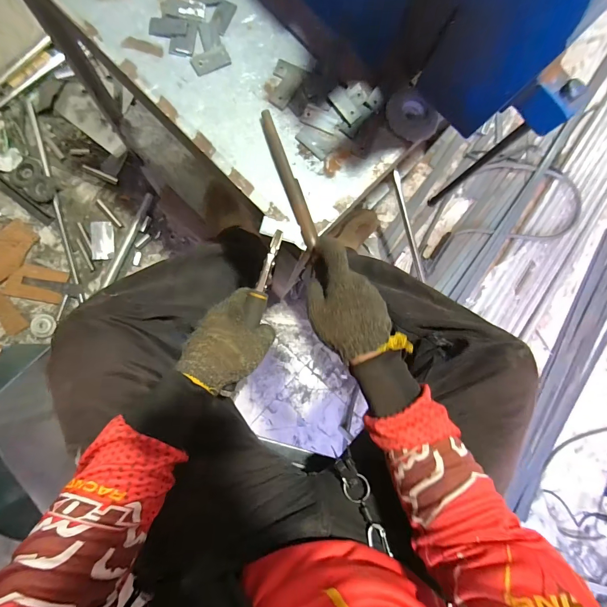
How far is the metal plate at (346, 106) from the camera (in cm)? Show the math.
Opposite edges: (332, 91), (353, 123)
True span ≈ 5.3 cm
Apparent span = √((353 − 332)² + (123 − 91)²) = 38 px
Focal length ≈ 320 px
Distance = focal length × true span / apparent span = 320 × 5.3 / 38 = 44.6 cm
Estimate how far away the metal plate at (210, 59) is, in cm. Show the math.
Opposite edges: (192, 68), (228, 53)
True span ≈ 5.1 cm
Apparent span = √((228 − 192)² + (68 − 53)²) = 39 px
Distance = focal length × true span / apparent span = 320 × 5.1 / 39 = 41.8 cm
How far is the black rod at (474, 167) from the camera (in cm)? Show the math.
Opposite edges: (427, 204), (528, 125)
True span ≈ 20.9 cm
Apparent span = √((528 − 427)² + (204 − 125)²) = 128 px
Distance = focal length × true span / apparent span = 320 × 20.9 / 128 = 52.2 cm
